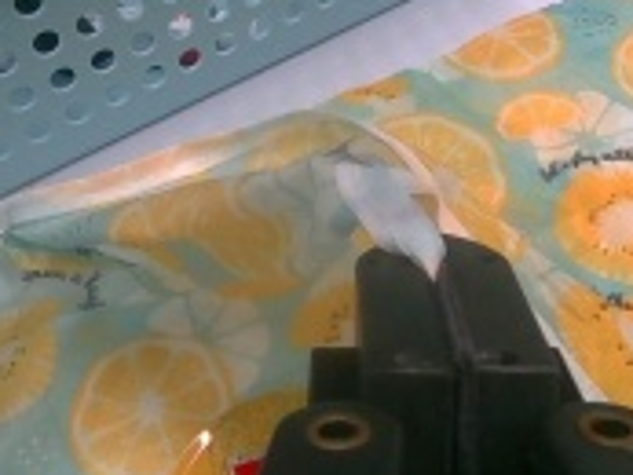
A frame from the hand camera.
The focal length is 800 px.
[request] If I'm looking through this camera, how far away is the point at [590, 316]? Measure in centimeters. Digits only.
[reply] 23.2
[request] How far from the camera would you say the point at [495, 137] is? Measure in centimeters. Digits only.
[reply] 28.0
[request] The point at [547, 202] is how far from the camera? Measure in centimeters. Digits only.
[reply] 26.2
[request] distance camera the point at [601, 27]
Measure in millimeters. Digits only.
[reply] 304
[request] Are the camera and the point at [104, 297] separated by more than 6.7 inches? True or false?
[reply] True.
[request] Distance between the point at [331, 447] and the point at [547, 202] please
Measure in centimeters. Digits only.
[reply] 20.6
